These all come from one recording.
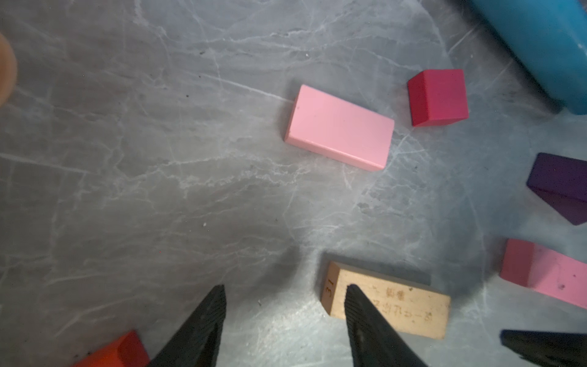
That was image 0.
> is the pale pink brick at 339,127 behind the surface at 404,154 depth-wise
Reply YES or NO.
NO.
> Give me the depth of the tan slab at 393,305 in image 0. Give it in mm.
119 millimeters.
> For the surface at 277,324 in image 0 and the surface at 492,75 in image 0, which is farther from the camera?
The surface at 492,75 in image 0.
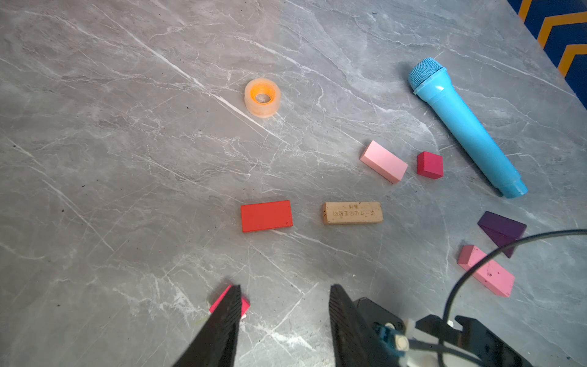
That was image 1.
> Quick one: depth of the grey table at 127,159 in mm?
260 millimeters.
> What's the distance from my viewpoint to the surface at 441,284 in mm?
264 millimeters.
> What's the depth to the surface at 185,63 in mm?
314 millimeters.
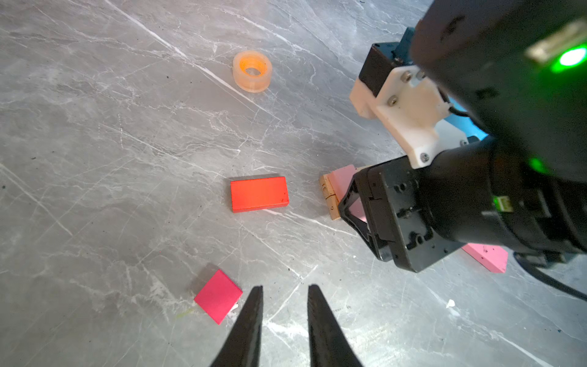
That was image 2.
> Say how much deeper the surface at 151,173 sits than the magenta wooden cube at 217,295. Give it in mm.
36 millimeters.
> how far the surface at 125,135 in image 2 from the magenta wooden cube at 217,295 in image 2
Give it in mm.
187 millimeters.
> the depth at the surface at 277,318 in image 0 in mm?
120 millimeters.
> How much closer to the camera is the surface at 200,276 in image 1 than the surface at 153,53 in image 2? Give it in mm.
35 millimeters.
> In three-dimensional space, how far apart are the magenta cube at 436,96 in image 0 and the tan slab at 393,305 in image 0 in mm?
122 millimeters.
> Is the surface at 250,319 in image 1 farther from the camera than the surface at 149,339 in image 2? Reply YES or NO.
YES.
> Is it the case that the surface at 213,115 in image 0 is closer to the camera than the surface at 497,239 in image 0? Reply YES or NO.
YES.
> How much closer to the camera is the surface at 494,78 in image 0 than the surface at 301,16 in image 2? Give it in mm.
198 millimeters.
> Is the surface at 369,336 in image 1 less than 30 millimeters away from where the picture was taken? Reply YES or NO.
NO.
